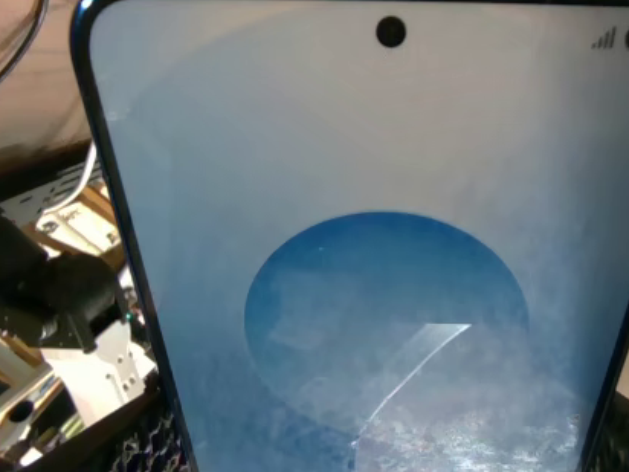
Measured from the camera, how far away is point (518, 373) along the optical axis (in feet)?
0.250

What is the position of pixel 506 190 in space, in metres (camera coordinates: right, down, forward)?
(0.026, -0.006, 0.063)

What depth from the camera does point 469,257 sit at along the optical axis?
69 millimetres

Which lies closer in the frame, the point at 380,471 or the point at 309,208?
the point at 309,208

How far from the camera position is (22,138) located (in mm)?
502

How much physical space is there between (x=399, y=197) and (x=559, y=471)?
0.061 metres

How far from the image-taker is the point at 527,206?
0.064m

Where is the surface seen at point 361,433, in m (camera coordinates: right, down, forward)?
(0.008, 0.035, 0.087)

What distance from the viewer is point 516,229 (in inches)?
2.58

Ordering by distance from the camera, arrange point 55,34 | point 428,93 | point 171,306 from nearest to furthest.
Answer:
point 428,93
point 171,306
point 55,34

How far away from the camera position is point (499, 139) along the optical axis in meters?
0.060

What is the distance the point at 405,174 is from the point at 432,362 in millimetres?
32

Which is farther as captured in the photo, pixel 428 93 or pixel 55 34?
pixel 55 34

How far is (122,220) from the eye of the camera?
0.246 ft

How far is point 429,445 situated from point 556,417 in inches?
0.89

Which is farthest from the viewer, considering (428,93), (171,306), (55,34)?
(55,34)

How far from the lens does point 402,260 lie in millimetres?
71

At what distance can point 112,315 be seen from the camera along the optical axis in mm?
504

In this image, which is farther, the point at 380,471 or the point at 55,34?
the point at 55,34

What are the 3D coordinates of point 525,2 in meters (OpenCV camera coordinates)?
(0.024, -0.026, 0.053)

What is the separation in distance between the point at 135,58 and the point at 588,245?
0.211 ft

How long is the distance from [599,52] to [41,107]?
52.4 cm
